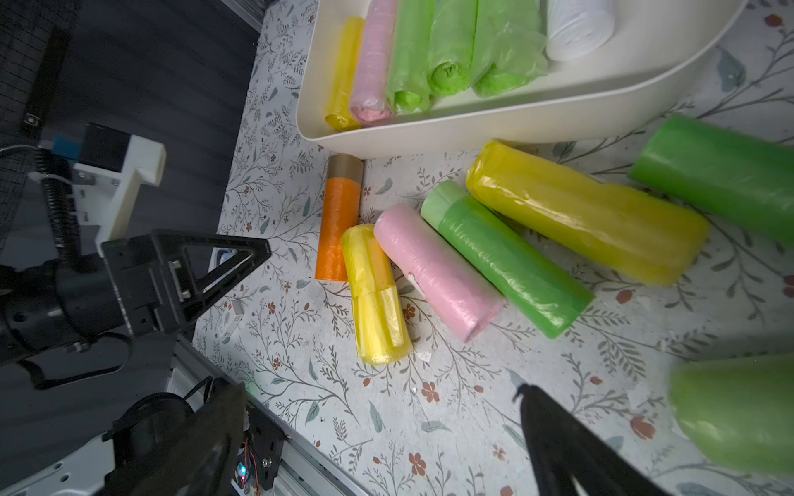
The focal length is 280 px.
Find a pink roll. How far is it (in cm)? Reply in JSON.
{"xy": [461, 296], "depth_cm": 22.1}
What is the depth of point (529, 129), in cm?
21.6
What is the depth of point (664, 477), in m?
0.18
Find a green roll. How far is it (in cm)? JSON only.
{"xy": [550, 296], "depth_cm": 19.2}
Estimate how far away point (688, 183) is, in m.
0.17
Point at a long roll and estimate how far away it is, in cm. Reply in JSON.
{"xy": [641, 234], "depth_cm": 16.9}
